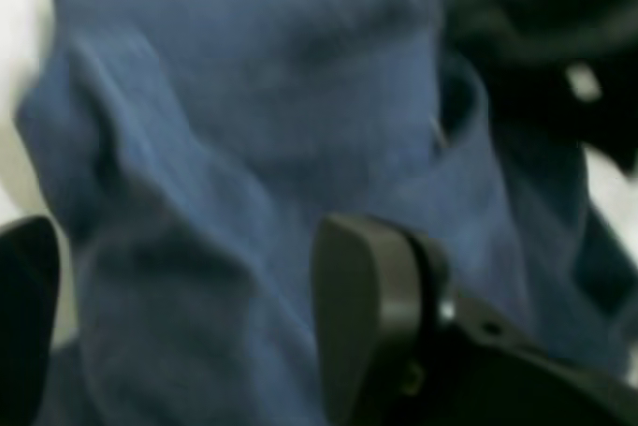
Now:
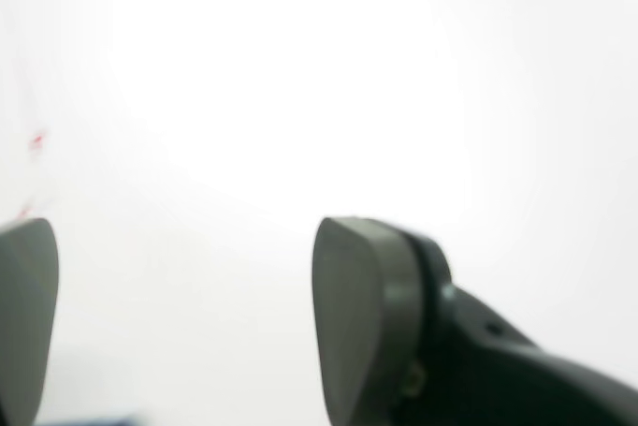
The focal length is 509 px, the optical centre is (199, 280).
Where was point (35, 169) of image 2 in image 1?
out of view
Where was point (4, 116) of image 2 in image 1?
out of view
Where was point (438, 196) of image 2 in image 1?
out of view
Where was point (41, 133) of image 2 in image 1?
out of view
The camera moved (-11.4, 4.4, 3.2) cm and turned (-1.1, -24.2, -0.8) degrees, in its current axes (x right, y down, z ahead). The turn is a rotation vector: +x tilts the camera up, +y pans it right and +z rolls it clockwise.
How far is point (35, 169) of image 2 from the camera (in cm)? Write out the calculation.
Same point in image 1: out of view, so can't triangulate
Estimated depth ≈ 28.7 cm
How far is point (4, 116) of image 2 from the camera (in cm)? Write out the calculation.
Same point in image 1: out of view, so can't triangulate
Estimated depth ≈ 30.5 cm
